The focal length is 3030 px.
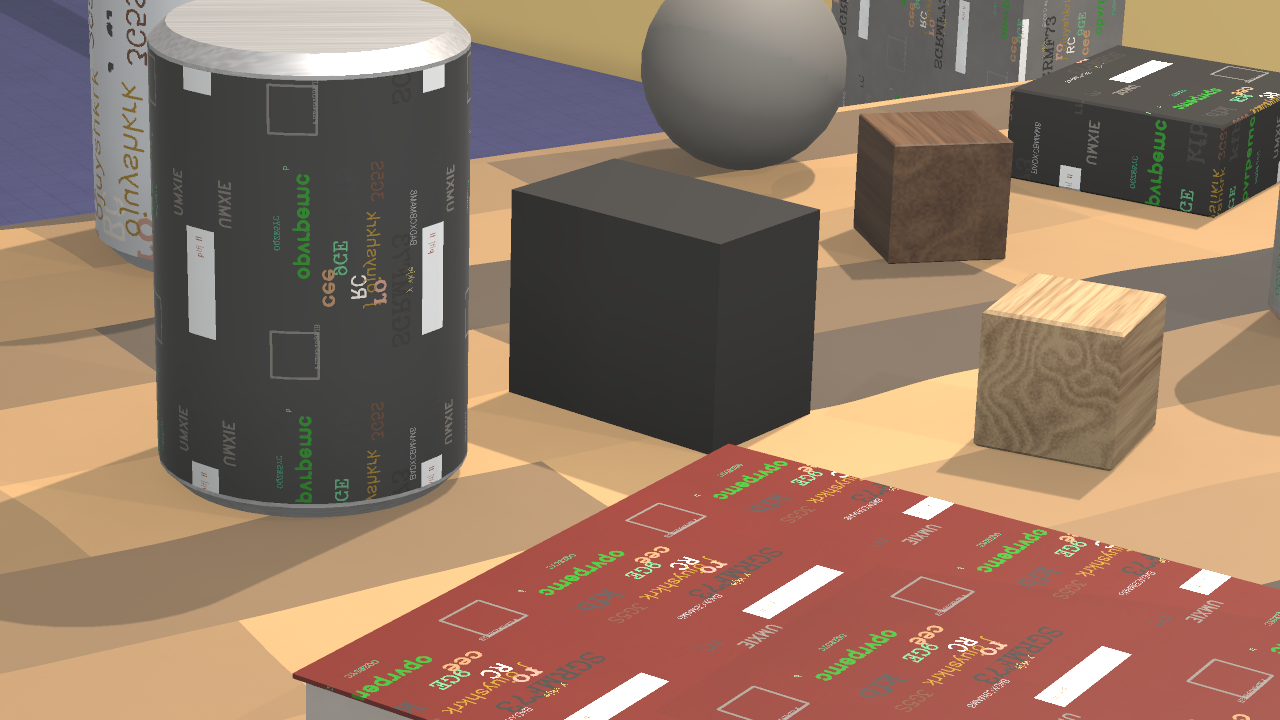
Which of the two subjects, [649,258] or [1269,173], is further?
[1269,173]

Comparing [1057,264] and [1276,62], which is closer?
[1057,264]

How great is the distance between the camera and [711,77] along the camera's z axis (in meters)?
0.951

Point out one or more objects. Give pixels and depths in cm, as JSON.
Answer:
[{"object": "ball", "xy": [743, 77], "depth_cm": 94.9}, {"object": "block", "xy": [663, 303], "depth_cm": 74.3}]

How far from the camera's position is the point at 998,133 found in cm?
90.0

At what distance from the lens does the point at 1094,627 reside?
0.597 metres

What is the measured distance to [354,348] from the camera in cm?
68.5

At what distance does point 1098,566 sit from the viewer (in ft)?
2.052

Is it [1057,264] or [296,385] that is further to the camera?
[1057,264]

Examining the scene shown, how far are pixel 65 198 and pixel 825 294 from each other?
8.724 ft

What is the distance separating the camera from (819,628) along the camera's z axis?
0.593m

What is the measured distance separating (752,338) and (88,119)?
3100 millimetres

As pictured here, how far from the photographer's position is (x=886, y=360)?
2.677ft

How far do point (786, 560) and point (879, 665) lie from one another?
0.052 meters

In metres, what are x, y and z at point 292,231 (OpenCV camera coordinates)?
(-0.077, -0.029, 0.674)

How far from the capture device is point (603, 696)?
561 mm

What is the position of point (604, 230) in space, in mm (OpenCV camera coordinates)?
(-9, -32, 750)

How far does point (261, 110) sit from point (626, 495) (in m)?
0.130
